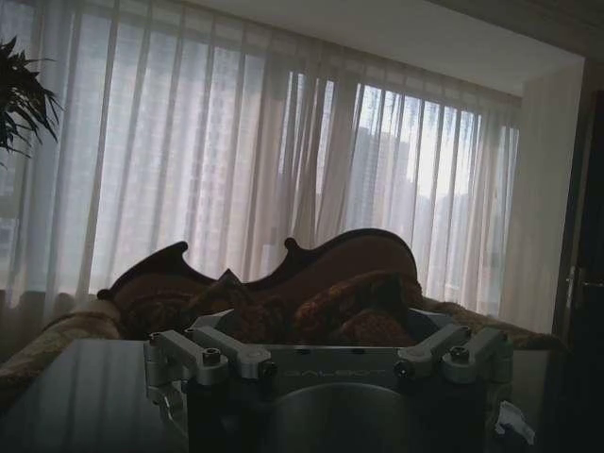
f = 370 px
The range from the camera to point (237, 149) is 2.45 m.
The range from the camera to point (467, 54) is 2.31 m.
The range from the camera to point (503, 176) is 3.16 m.
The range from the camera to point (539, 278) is 2.28 m.
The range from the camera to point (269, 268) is 2.54 m.
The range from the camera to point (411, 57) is 2.48 m.
